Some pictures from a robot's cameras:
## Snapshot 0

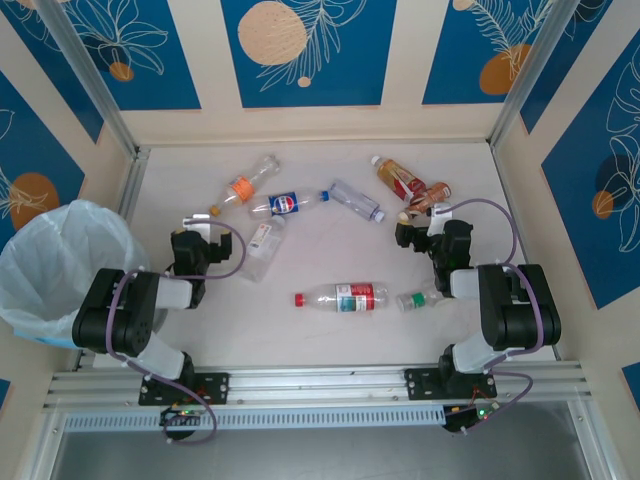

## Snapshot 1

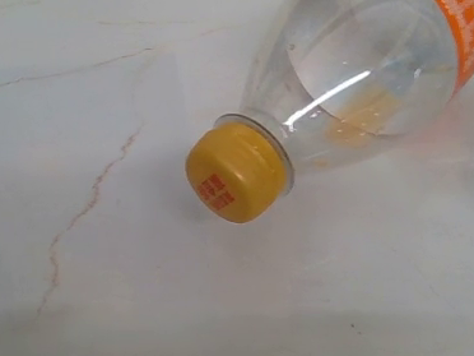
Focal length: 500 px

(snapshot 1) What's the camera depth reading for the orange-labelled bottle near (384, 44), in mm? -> 160
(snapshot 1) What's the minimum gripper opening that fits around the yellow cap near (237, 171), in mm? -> 29
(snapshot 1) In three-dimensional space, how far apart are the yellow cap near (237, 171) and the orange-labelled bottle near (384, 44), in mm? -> 65
